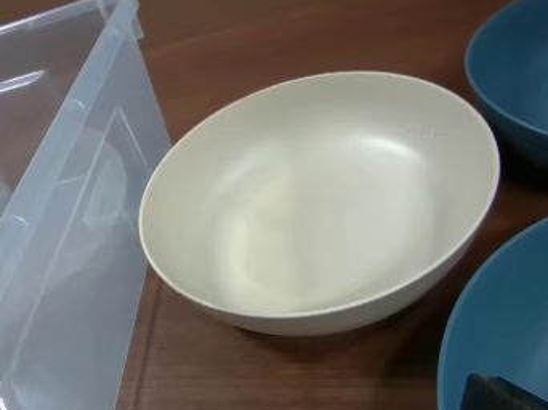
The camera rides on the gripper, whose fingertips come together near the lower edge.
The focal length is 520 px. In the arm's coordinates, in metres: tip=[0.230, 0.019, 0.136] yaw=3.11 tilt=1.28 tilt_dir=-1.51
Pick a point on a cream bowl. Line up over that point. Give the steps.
Cream bowl: at (319, 200)
Spot straight below the gripper: below the image
Error right in the image ≈ 0.017 m
Error up in the image ≈ 0.209 m
Image right, in the arm's axes = (cos(yaw), sin(yaw)) = (cos(3.11), sin(3.11)) = (-1.000, 0.032)
Image up, in the arm's axes = (-sin(yaw), cos(yaw)) = (-0.032, -1.000)
Move = error right * image right + error up * image up = 0.017 * (-1.000, 0.032) + 0.209 * (-0.032, -1.000) = (-0.024, -0.208) m
Goal = tip + move = (0.230, 0.019) + (-0.024, -0.208) = (0.206, -0.189) m
Length of the move = sqrt((-0.024)^2 + (-0.208)^2) = 0.209 m
Lined up before the move (within 0.02 m)? 0.209 >= 0.02, so no
